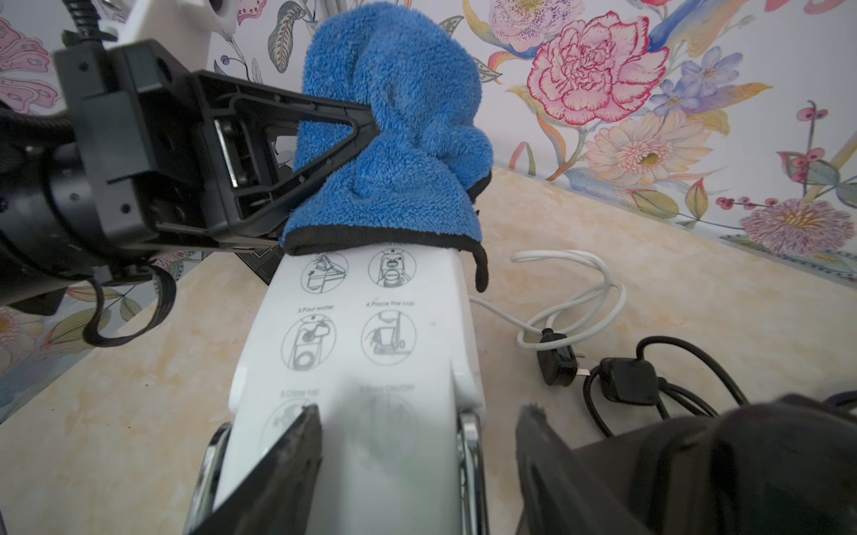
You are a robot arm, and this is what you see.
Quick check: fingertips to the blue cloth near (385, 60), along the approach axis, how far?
9.9 cm more.

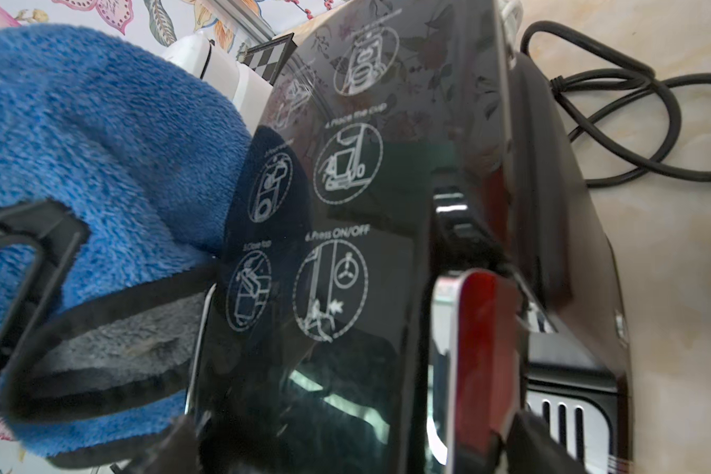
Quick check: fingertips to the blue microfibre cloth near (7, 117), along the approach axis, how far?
3.2 cm more.

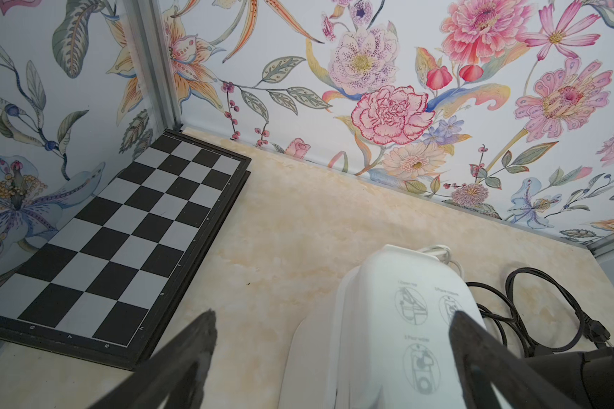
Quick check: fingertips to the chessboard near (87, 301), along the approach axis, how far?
11.9 cm more.

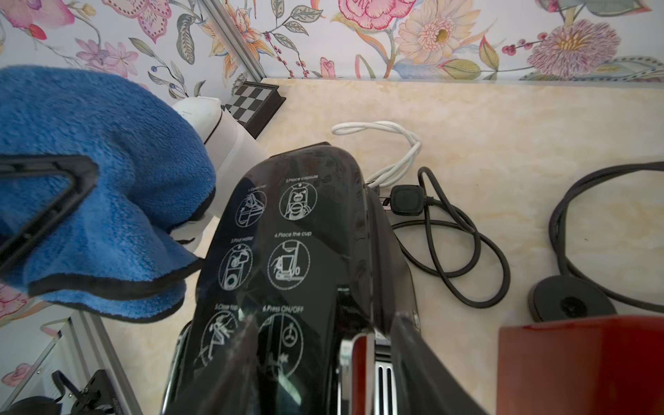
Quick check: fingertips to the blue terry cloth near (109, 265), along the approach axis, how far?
3.5 cm more.

